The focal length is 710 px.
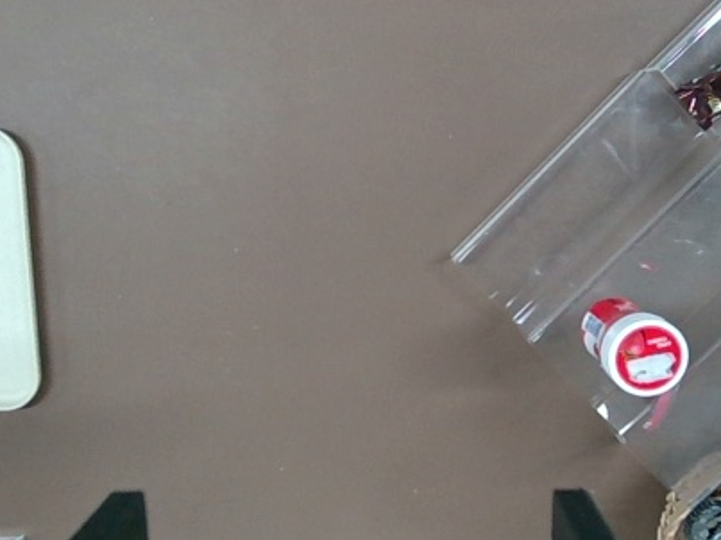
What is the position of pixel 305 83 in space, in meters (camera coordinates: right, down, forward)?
(-0.046, -0.156, 0.591)

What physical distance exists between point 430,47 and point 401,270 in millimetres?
188

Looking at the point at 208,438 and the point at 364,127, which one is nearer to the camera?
the point at 364,127

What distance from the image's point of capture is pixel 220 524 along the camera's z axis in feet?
2.172

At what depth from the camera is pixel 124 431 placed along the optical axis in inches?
25.79

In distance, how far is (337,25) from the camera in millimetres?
581

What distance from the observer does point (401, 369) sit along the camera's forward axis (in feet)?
2.042

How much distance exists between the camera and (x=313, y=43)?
0.585 meters

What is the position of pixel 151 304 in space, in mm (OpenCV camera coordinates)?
(-182, 30, 632)

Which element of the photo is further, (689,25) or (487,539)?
(487,539)

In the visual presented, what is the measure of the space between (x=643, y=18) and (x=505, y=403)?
342mm

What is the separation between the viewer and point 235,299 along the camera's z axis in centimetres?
62.5

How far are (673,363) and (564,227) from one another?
19.5 cm

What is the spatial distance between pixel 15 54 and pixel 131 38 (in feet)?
0.327

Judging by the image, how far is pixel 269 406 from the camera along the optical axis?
638 millimetres

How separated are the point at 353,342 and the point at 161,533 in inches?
10.56

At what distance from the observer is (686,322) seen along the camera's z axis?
59.1 centimetres

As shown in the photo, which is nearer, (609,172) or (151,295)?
(609,172)

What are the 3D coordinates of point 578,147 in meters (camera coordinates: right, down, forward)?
(0.181, -0.102, 0.576)

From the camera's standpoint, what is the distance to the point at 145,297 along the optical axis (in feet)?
2.073

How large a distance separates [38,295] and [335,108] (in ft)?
1.007
